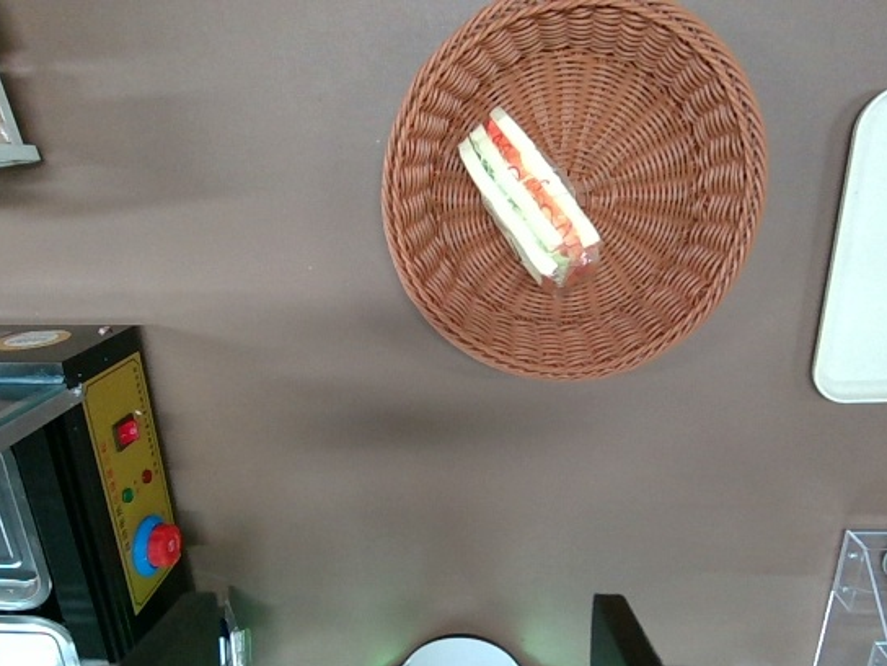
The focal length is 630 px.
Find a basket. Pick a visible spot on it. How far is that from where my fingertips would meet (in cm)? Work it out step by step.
Where the fingertips would meet: at (410, 603), depth ≈ 16.3 cm
Basket: at (633, 97), depth ≈ 49.5 cm
Ahead = object depth - fingertip depth = 49.5 - 16.3 = 33.2 cm
Right of the fingertips ≈ 15.0 cm
Down from the fingertips ≈ -29.1 cm
Straight-line distance = sqrt(ahead^2 + right^2 + down^2) = sqrt(33.2^2 + 15.0^2 + (-29.1)^2) = 46.6 cm
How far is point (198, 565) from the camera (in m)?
0.701
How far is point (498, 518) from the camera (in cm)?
65.9
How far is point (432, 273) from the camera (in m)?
0.533
